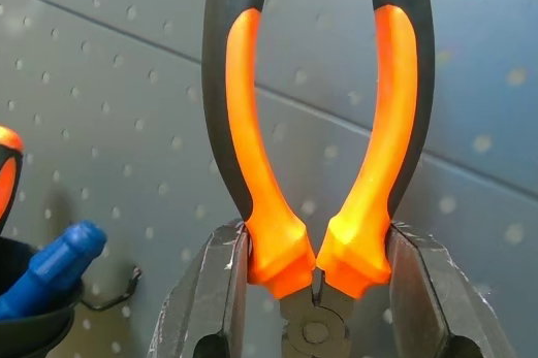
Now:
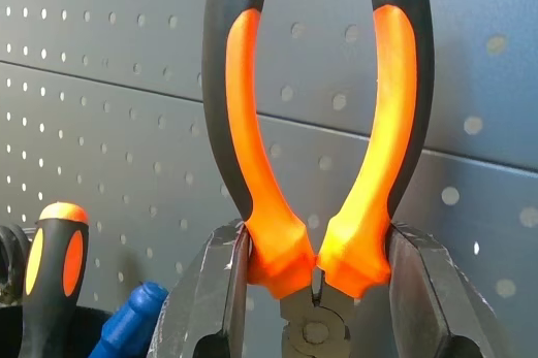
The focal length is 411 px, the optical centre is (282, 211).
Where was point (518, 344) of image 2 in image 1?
hidden
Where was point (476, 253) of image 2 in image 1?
hidden
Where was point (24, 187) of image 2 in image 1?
out of view
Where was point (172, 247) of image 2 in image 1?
[111, 191]
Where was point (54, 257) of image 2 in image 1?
out of view
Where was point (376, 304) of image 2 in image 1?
hidden
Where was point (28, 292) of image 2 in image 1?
out of view
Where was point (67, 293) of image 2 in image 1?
out of view
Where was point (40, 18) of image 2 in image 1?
out of view
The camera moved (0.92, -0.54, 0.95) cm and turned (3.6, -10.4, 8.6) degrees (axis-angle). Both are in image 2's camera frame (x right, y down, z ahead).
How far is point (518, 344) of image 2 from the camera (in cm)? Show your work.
In image 1: hidden, so can't triangulate
Depth ≈ 12.9 cm
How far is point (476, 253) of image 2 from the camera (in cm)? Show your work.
In image 1: hidden, so can't triangulate
Depth ≈ 13.4 cm
